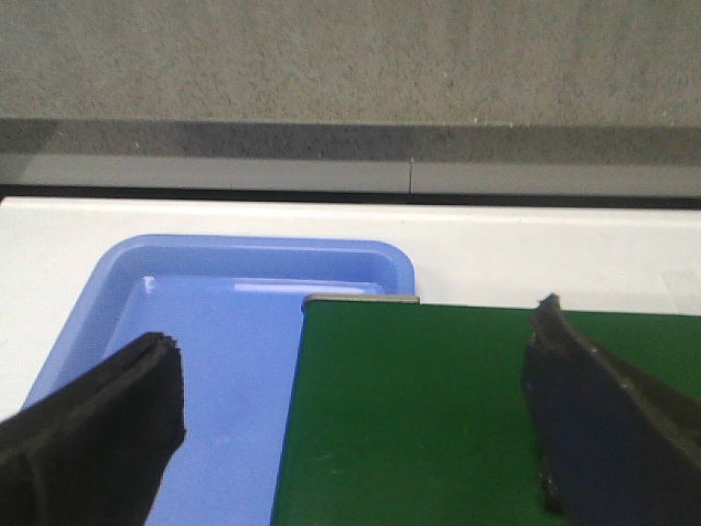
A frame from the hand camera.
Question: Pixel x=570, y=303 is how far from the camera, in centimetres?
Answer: 45.7 centimetres

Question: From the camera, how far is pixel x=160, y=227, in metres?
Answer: 0.532 metres

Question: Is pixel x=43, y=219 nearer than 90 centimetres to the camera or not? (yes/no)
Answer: yes

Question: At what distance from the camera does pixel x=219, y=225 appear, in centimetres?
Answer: 53.0 centimetres

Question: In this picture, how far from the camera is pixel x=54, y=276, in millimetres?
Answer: 492 millimetres

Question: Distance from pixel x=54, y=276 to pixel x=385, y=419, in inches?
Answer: 13.6 inches

